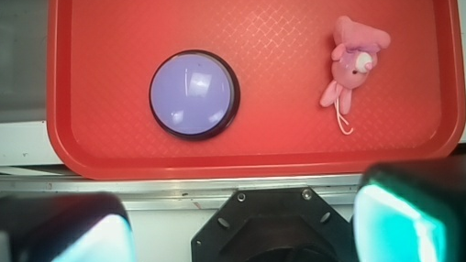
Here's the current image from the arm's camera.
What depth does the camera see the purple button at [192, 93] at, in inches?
10.7
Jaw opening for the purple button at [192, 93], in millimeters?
81
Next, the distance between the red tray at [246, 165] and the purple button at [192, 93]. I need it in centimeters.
8.3
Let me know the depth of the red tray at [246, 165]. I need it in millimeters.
283
